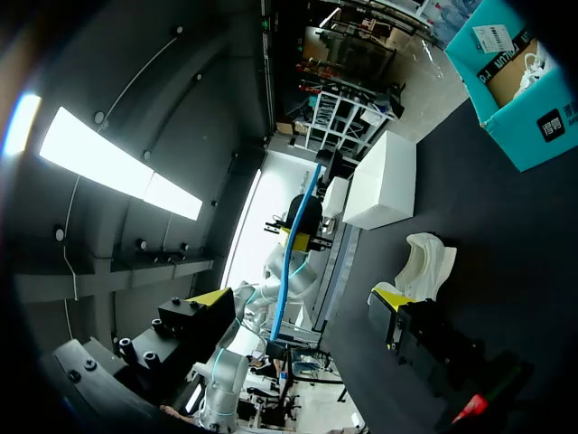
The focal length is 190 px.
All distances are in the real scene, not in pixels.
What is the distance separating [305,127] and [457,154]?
4.482 metres

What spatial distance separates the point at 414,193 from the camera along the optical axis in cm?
56.7

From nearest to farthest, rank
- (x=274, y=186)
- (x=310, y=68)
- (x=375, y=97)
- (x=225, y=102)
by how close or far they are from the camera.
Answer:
(x=310, y=68)
(x=375, y=97)
(x=225, y=102)
(x=274, y=186)

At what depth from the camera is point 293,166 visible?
5.139 metres

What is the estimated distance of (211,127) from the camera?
3.241m

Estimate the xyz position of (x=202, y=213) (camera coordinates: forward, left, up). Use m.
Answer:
(4.223, 2.468, 0.215)

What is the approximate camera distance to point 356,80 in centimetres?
264.5

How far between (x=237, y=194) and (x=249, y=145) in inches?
60.51

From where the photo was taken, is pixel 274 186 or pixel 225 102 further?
pixel 274 186

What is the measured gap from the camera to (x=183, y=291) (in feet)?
13.103

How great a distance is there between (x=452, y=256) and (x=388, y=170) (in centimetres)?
34.7

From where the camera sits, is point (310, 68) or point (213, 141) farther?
point (213, 141)

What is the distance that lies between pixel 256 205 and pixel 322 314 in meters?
4.131

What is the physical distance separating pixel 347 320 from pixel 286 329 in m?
1.542

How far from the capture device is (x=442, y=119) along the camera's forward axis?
4.628ft

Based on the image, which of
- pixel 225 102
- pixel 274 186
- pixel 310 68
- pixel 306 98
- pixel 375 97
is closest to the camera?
pixel 310 68

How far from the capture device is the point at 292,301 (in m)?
4.286

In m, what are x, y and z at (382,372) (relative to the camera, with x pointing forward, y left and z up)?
(0.386, -0.231, -0.437)

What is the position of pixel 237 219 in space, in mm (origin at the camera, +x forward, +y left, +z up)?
(4868, 1732, 88)

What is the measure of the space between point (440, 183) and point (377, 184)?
208 mm

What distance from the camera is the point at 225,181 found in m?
4.927

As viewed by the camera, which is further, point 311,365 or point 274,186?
point 274,186

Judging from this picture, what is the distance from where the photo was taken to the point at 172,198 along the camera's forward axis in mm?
1696
